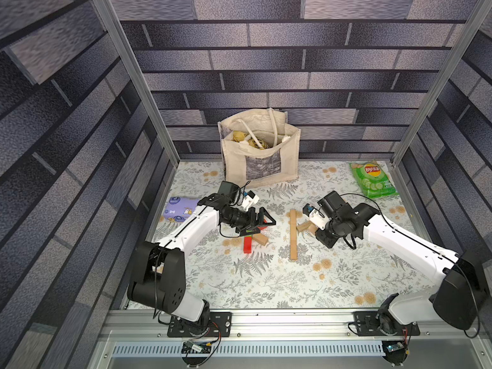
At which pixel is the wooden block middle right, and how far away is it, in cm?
(294, 244), 93.2 cm
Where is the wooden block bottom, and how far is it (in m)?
(293, 232), 0.969 m
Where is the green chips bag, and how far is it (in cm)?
(370, 177), 107.8 cm
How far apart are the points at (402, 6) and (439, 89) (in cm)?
37.1
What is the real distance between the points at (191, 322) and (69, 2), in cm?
92.6
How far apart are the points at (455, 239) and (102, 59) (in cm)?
137.7
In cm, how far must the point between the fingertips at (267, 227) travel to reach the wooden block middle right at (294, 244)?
17.2
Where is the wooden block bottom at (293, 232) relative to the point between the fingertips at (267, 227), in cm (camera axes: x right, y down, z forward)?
10.5, 4.8, 13.9
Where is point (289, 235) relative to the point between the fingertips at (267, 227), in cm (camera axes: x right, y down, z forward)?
8.7, 5.9, 13.0
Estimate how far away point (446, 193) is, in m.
0.91
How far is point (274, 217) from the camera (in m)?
1.02
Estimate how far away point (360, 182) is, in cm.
109.0
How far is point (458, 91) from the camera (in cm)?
84.9
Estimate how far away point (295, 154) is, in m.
1.04
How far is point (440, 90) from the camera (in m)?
0.94
